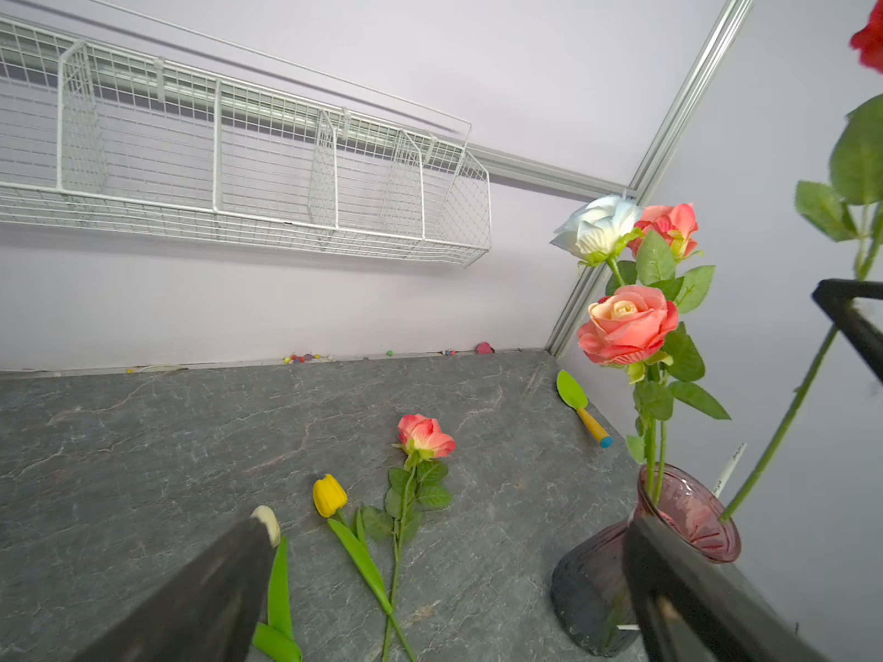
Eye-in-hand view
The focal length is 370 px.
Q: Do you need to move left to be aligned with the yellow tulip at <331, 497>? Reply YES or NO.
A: YES
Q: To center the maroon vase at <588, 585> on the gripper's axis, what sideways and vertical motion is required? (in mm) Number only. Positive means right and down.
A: (169, 350)
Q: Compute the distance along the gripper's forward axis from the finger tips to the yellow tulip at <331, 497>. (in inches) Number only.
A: 10.0
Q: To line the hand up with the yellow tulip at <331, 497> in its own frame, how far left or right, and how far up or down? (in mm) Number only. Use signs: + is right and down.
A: (-134, 292)
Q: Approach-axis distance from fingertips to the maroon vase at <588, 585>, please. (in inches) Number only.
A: 7.5
